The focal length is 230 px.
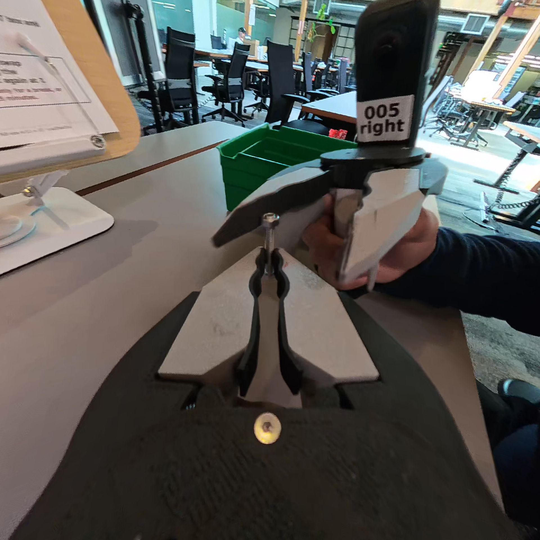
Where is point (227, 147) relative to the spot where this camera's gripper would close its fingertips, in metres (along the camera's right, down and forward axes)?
(-0.064, -0.169, 0.189)

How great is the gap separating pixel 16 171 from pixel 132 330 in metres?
0.169

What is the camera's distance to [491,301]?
0.240 meters

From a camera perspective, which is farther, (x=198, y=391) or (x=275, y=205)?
(x=275, y=205)

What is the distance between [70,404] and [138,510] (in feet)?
0.630

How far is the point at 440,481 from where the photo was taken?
1.68 inches

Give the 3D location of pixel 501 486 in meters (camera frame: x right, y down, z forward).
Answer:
(0.276, 0.259, 0.271)

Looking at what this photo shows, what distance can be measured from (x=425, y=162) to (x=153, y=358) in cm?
18.2

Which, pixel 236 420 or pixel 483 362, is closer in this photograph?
pixel 236 420

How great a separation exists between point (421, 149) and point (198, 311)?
0.179 m

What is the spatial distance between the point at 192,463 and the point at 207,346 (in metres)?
0.031

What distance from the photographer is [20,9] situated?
20.3 cm

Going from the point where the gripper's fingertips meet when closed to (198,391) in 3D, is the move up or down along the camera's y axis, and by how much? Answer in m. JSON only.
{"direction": "down", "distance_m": 0.047}

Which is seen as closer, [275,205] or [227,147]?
[275,205]

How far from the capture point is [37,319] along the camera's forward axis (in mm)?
213

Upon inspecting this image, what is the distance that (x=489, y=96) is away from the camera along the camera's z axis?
457.5cm

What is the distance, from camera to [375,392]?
60mm

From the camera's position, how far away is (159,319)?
0.229m

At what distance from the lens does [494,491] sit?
164 millimetres

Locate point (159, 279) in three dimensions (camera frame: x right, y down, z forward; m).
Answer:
(-0.130, 0.012, 0.266)

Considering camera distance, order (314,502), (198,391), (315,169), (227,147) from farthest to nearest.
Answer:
(227,147)
(315,169)
(198,391)
(314,502)

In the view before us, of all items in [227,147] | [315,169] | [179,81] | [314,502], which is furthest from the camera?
[179,81]

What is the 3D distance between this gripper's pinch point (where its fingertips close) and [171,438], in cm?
11.8

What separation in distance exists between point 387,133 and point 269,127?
0.356m

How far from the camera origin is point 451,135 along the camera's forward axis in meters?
4.987

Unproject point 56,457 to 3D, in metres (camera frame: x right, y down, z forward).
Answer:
(-0.140, 0.123, 0.148)

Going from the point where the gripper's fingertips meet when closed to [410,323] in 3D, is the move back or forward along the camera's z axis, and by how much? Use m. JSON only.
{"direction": "forward", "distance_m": 0.113}
